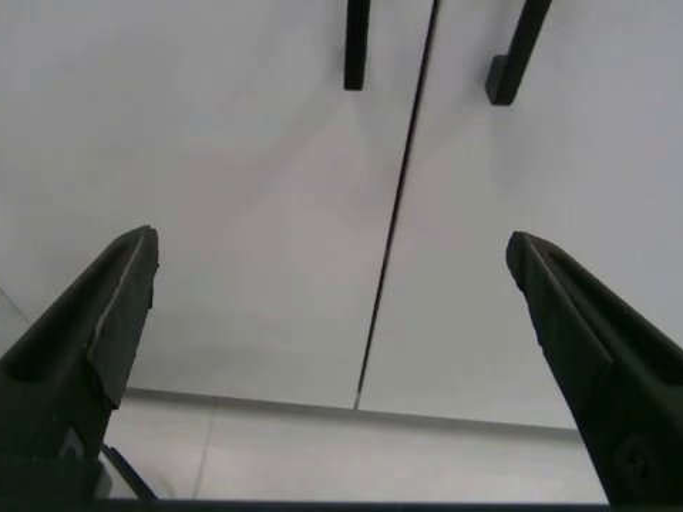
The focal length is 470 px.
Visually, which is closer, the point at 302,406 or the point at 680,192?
the point at 680,192

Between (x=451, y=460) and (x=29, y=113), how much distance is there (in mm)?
660

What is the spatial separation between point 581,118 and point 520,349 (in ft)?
0.921

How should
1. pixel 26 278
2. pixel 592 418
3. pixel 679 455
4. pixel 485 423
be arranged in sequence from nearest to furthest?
pixel 679 455 → pixel 592 418 → pixel 26 278 → pixel 485 423

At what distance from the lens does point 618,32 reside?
0.814ft

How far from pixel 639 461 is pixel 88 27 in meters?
0.307

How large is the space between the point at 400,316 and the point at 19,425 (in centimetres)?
41.4

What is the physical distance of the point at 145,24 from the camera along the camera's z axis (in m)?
0.252

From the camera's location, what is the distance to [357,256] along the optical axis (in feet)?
1.315

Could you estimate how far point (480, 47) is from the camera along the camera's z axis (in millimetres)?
259

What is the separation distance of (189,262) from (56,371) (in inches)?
14.06

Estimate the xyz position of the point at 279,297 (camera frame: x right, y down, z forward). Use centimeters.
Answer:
(-6.2, 4.1, 45.5)

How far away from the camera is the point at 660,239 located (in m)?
0.365

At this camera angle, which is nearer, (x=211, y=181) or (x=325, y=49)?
(x=325, y=49)

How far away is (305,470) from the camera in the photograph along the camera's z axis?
2.183 feet

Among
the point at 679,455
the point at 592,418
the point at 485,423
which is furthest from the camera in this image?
the point at 485,423

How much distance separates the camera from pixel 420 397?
0.600 meters

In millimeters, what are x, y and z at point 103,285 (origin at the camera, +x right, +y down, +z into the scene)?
(-50, 6, 93)

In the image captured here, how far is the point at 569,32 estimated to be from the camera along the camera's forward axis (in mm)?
248

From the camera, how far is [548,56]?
258mm

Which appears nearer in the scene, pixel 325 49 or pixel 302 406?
pixel 325 49

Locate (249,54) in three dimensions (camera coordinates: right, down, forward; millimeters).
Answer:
(-54, -118, 267)

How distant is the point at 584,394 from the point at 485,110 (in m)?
0.228
